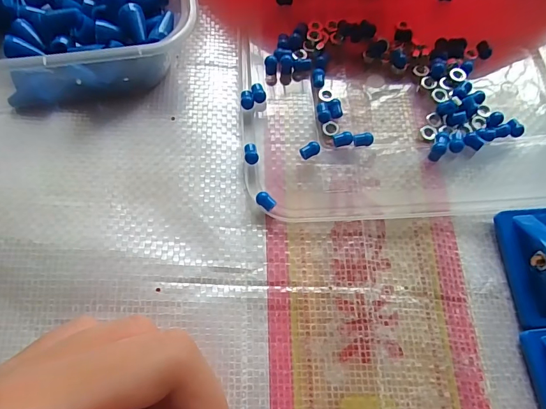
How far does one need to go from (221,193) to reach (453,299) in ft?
0.317

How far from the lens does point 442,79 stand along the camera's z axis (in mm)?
176

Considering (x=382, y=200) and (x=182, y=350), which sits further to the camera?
(x=382, y=200)

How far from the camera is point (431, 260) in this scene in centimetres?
14.8

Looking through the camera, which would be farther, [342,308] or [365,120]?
[365,120]

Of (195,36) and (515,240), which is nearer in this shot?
(515,240)

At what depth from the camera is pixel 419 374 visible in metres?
0.132

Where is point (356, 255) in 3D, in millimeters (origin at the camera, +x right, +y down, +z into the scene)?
(32, 20, 147)

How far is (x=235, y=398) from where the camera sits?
0.125 meters

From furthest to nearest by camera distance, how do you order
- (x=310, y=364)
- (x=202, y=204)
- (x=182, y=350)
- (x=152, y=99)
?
(x=152, y=99) → (x=202, y=204) → (x=310, y=364) → (x=182, y=350)

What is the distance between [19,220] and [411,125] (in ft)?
0.529

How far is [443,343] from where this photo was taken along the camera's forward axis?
0.446ft

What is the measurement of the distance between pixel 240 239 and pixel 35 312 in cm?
7.6

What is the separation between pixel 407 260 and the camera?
149mm

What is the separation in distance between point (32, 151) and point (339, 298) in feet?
0.446

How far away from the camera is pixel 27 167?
0.519 ft

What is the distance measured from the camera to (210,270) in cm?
14.2

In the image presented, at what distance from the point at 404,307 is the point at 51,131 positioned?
159mm

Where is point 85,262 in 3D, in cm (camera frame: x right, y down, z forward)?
(-6.8, 2.1, 14.0)

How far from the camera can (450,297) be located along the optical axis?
0.468ft

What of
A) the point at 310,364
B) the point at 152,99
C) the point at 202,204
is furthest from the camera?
the point at 152,99

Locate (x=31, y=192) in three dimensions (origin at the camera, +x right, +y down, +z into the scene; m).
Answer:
(-0.093, -0.004, 0.152)

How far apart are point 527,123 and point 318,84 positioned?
0.309 feet
